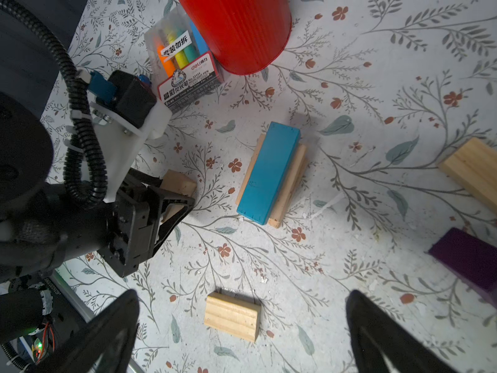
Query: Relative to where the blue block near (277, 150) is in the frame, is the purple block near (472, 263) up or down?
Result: down
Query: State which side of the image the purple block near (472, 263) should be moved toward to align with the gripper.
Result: left
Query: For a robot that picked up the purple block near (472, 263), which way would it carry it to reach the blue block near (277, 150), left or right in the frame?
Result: left
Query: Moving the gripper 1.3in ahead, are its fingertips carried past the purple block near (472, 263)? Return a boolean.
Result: false
